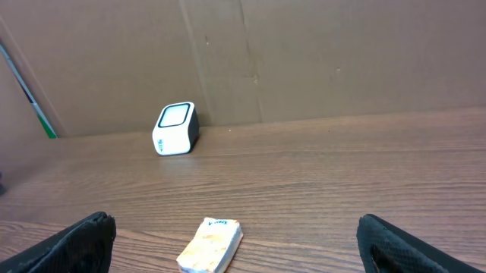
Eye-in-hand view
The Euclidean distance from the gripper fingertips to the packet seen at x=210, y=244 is 0.22 metres.
